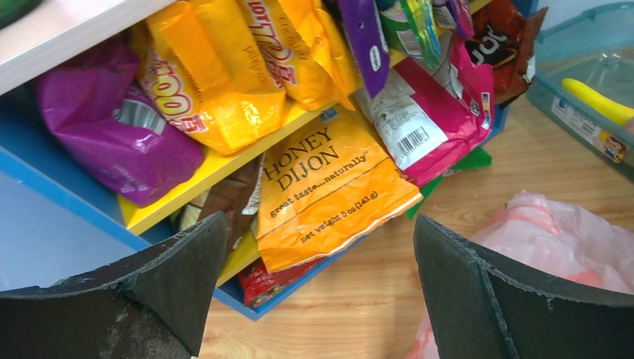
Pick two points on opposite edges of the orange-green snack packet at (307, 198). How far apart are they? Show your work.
True span ≈ 16.0 cm
Opposite edges: (257, 231), (383, 150)
Span in pixels = √((383 − 257)² + (231 − 150)²) = 150 px
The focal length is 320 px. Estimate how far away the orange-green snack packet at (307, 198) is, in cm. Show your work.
Depth = focal length × true span ÷ span in pixels = 320 × 16.0 ÷ 150 = 34.1 cm
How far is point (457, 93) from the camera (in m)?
0.359
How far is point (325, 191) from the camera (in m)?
0.344
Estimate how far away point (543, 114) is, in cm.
54.9
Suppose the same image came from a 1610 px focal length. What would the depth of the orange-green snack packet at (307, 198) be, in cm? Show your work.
Depth = focal length × true span ÷ span in pixels = 1610 × 16.0 ÷ 150 = 171.7 cm
